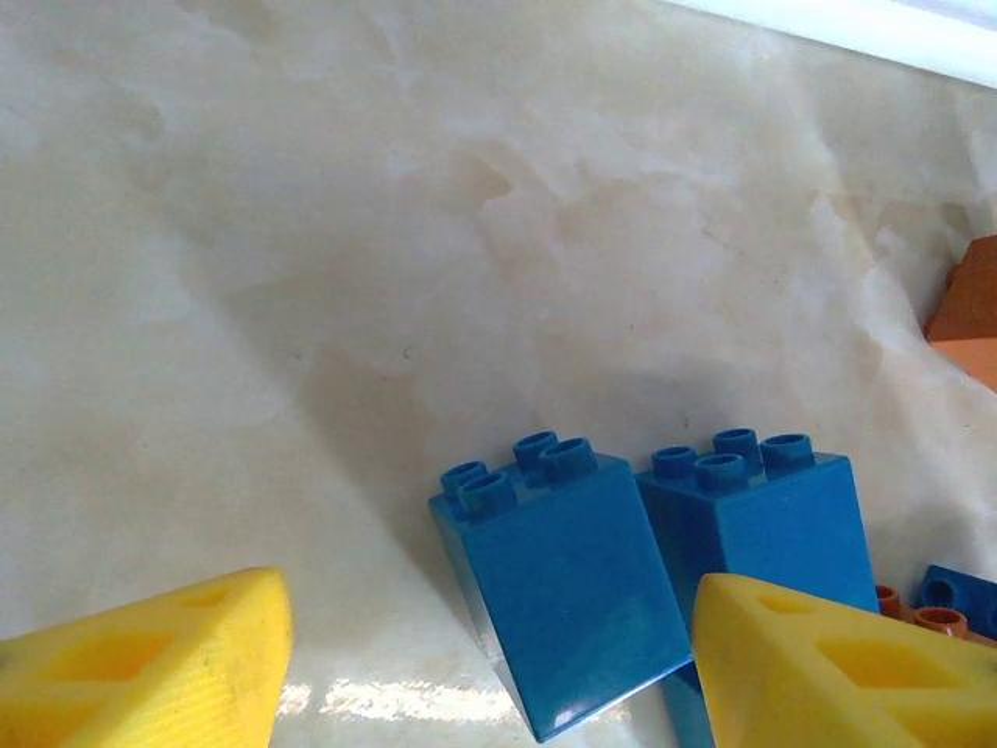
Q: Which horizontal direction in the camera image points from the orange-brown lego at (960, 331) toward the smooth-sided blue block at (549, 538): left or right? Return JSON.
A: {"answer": "left"}
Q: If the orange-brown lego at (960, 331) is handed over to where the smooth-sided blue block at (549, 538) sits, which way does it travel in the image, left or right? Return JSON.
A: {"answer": "left"}
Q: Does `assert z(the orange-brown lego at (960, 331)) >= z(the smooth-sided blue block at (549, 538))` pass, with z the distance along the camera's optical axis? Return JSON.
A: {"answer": "yes"}
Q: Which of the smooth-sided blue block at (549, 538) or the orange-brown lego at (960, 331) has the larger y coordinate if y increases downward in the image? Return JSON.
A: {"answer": "the smooth-sided blue block"}
